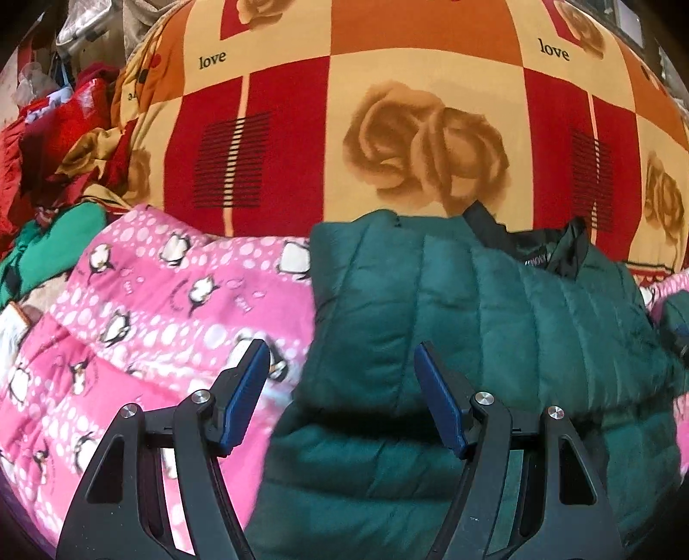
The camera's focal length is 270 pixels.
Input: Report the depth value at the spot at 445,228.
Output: It's roughly 26.7 cm from the lens.
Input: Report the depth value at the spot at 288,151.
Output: It's roughly 30.6 cm from the lens.
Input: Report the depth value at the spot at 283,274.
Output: It's roughly 28.0 cm from the lens.
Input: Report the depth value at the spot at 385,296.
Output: It's roughly 18.1 cm from the lens.
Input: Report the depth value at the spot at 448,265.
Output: It's roughly 20.4 cm from the lens.
